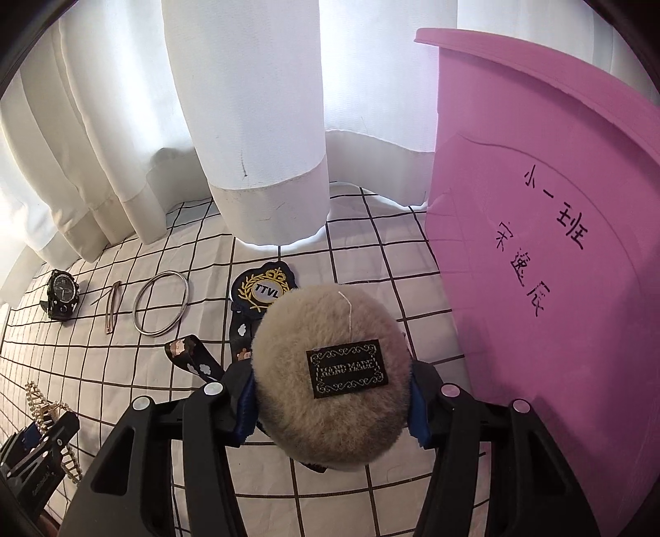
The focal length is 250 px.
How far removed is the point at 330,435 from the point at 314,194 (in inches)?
7.54

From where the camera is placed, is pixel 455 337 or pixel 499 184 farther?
pixel 455 337

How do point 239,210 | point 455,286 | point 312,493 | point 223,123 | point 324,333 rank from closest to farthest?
point 324,333, point 312,493, point 223,123, point 455,286, point 239,210

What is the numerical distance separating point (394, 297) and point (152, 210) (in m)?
0.276

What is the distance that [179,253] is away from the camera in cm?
24.1

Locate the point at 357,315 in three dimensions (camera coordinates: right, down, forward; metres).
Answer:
(0.010, 0.013, 0.093)

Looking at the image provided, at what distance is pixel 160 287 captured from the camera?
21.7cm

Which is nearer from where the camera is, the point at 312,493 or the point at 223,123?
the point at 312,493

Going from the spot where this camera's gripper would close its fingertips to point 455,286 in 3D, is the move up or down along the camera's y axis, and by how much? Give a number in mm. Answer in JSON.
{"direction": "up", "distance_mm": 32}

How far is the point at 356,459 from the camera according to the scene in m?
0.077

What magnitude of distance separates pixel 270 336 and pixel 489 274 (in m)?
0.114

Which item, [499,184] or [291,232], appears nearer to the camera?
[499,184]

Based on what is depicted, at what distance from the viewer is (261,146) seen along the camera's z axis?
0.161 m

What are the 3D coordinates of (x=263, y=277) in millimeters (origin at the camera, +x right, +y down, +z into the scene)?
(-56, -3, 206)

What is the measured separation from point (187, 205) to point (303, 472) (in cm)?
33.1

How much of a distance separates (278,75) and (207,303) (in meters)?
0.187

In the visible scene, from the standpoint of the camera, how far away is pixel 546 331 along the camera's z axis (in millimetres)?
71

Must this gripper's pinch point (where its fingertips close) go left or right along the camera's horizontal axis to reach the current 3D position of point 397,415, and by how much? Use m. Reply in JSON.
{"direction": "right", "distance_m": 0.023}

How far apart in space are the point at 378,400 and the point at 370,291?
0.421ft

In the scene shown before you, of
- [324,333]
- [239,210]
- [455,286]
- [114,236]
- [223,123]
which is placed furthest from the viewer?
[114,236]

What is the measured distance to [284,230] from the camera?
8.98 inches

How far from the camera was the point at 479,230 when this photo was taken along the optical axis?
123mm

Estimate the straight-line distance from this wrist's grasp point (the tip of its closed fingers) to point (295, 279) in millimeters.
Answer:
99

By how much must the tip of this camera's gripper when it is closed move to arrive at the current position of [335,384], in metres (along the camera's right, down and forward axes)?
(0.000, -0.001, -0.046)

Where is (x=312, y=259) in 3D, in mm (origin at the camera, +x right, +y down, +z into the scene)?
(-17, -19, 227)

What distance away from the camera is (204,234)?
252mm

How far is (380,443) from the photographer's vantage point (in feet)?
0.259
